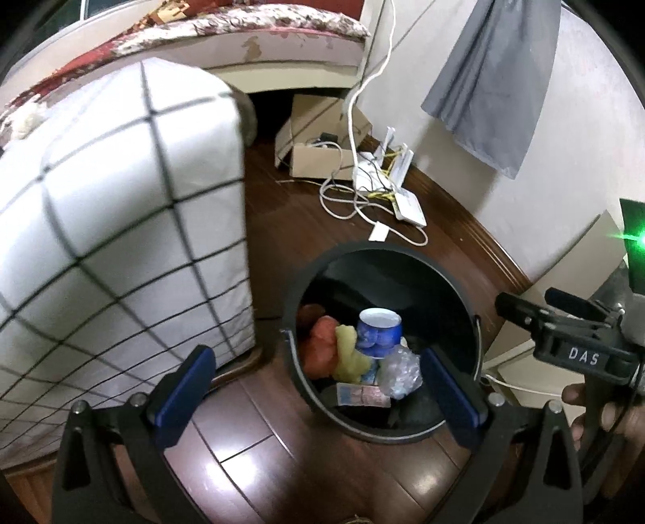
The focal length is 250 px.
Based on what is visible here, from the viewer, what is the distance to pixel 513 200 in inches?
20.95

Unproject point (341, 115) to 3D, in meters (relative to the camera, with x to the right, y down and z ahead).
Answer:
(0.102, -0.614, 0.803)

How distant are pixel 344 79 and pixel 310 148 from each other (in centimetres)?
36.0

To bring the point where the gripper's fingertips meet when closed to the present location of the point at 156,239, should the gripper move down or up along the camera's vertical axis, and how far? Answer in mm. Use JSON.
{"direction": "up", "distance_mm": 50}

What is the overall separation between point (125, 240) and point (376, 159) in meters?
0.90

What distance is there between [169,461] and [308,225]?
63.0 cm

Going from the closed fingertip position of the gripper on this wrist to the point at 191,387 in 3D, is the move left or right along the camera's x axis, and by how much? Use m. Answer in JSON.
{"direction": "left", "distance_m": 0.049}

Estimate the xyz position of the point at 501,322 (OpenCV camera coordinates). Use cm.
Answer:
(54.0, 13.8, 55.8)

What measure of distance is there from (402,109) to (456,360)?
2.696ft

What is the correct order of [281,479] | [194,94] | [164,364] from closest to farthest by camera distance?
[194,94], [164,364], [281,479]

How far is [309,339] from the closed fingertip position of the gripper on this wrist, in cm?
24.5

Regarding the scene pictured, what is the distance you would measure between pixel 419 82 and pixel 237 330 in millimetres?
876

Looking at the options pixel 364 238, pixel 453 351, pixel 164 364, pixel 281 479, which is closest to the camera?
pixel 164 364

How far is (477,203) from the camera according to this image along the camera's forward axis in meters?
0.65

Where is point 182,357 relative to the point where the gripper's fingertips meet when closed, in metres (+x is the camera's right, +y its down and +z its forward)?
(-0.113, 0.036, 0.051)

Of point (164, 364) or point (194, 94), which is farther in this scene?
point (164, 364)

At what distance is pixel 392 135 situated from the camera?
0.77 metres

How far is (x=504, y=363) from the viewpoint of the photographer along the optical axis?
39.4 cm

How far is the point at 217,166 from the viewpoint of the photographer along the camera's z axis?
0.08 m

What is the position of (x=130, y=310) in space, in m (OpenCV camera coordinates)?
(-0.099, 0.019, 0.104)

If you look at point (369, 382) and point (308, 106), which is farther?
point (308, 106)

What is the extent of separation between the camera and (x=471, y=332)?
0.26m

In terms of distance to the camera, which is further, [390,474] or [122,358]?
[390,474]

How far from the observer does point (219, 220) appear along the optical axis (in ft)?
0.34

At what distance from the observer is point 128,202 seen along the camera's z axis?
66mm

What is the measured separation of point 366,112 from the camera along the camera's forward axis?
0.81 meters

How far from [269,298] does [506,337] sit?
1.892ft
